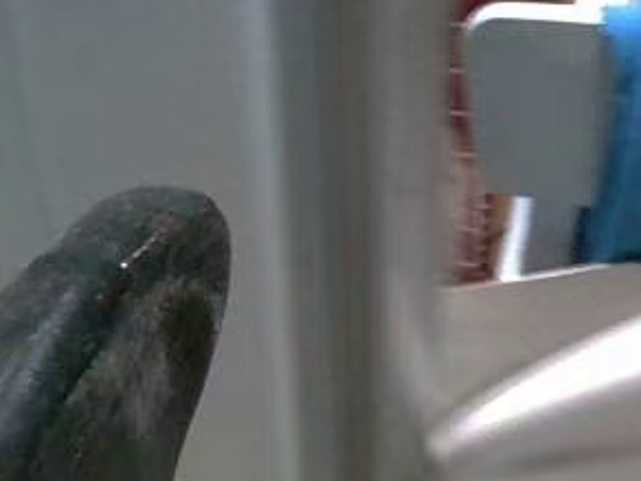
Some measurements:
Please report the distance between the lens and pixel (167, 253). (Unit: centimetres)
8.7
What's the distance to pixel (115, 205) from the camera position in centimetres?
9.1
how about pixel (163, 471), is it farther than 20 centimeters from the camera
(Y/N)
N
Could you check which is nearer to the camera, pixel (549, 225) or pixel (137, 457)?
pixel (137, 457)
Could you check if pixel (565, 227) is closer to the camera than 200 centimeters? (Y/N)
Y
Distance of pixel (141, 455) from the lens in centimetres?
8.1
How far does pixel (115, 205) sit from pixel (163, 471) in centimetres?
2.6
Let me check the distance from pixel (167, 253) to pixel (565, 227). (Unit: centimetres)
78.5
